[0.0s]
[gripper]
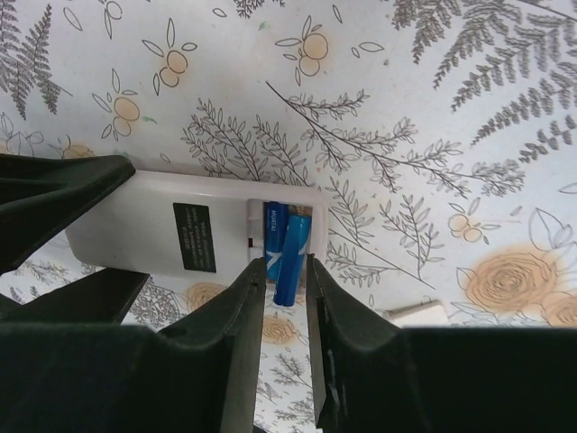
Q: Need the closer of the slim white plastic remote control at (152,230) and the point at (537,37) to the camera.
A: The point at (537,37) is in front.
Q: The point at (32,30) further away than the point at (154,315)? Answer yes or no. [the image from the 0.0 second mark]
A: No.
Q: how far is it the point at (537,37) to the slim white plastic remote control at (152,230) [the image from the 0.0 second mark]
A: About 0.176 m, straight-line.
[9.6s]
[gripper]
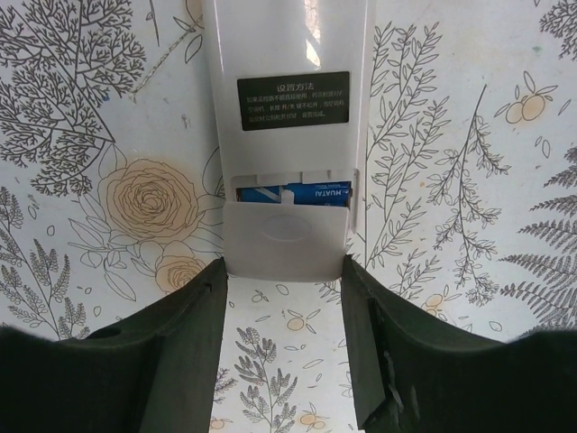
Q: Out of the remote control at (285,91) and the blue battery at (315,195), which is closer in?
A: Going with the remote control.
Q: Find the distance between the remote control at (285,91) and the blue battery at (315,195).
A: Somewhere around 0.041 m.
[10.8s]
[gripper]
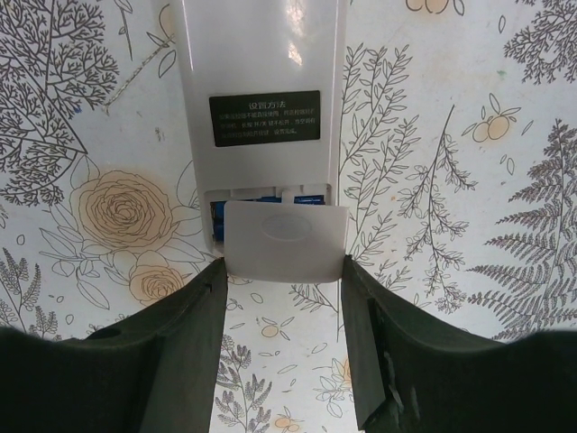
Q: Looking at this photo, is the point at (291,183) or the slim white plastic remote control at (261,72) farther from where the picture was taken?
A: Farther: the point at (291,183)
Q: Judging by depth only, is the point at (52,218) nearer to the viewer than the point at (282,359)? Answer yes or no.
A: Yes.
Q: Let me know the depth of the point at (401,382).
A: That's 0.066 m.
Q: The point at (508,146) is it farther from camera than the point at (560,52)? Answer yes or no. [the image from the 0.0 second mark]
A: Yes.
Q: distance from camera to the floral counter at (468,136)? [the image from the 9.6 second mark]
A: Estimated at 0.149 m.
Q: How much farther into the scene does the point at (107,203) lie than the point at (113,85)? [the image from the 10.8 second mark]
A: About 0.022 m.
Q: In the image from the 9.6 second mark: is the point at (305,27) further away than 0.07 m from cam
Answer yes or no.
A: Yes.
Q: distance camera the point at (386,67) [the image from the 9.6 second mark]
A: It's roughly 0.133 m from the lens.
